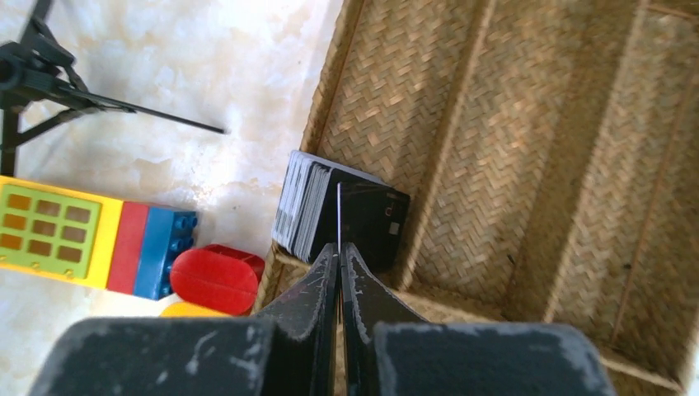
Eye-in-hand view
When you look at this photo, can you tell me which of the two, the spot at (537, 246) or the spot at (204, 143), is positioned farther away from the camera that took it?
The spot at (204, 143) is further away.

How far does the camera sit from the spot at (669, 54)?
That's 26.4 centimetres.

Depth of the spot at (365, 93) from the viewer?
Maybe 27.5 centimetres.

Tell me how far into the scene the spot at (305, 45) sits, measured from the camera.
27.9 centimetres, roughly.

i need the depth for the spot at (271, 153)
27.8 centimetres from the camera.

